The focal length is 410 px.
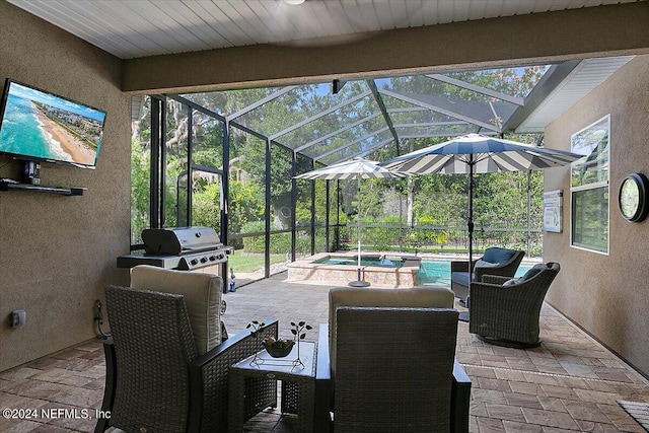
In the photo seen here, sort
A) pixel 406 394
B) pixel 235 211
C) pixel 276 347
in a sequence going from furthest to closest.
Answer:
pixel 235 211 → pixel 276 347 → pixel 406 394

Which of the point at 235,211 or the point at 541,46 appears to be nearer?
the point at 541,46

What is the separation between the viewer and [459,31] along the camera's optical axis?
351 centimetres

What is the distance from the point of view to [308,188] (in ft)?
33.8

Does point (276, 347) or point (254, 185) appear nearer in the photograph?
point (276, 347)

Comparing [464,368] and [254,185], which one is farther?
[254,185]

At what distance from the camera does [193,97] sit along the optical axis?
5.83 m

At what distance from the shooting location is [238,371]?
208cm

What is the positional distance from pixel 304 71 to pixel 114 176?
92.2 inches

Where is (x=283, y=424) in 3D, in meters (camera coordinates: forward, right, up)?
(2.51, -0.25, -1.28)

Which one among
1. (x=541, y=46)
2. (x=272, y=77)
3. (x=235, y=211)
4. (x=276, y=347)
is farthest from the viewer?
(x=235, y=211)

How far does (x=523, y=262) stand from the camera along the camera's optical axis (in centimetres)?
1031

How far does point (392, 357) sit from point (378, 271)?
18.6 feet

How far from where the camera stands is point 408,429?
73.4 inches

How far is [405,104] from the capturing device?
24.5 feet

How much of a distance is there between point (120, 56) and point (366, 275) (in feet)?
16.9

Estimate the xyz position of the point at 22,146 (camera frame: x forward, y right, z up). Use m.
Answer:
(3.23, -2.39, 0.56)

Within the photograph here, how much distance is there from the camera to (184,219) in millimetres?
5562

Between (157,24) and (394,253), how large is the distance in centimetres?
915

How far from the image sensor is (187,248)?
4.48 meters

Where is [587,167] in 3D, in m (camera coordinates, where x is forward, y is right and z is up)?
(4.82, 3.12, 0.58)

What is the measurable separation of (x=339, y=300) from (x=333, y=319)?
12 cm

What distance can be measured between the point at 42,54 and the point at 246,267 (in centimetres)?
475
